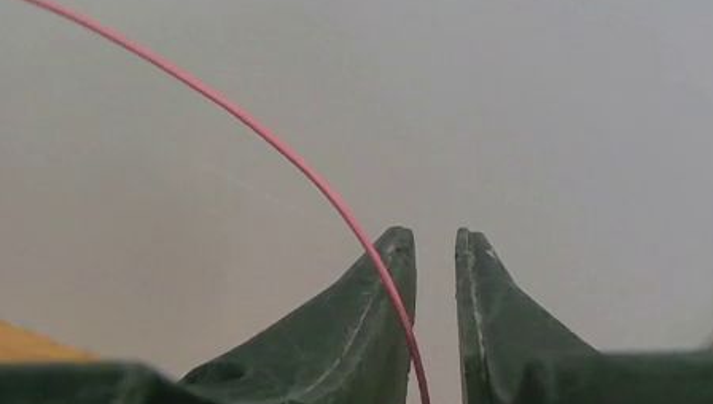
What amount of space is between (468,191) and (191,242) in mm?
243

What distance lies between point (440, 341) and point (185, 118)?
307 mm

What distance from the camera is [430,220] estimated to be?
59.2 centimetres

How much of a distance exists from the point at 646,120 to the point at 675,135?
1.18 inches

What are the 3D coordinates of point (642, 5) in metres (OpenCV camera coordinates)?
(0.216, -0.149, 0.484)

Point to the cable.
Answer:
[274, 143]

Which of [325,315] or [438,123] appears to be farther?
[438,123]

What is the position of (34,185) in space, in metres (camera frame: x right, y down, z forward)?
(-0.259, -0.015, 0.604)

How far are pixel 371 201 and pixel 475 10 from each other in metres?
0.183

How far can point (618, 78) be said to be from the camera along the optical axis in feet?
1.686

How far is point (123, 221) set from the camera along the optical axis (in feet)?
2.018

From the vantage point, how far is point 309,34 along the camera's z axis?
52.0cm

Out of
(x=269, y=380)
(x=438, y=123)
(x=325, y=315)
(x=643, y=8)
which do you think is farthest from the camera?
(x=438, y=123)

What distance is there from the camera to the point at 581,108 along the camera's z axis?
0.529m

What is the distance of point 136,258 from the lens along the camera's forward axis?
0.633 m

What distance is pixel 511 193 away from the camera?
57.3 cm

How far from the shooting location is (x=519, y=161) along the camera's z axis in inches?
21.93

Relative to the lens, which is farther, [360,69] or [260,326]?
[260,326]
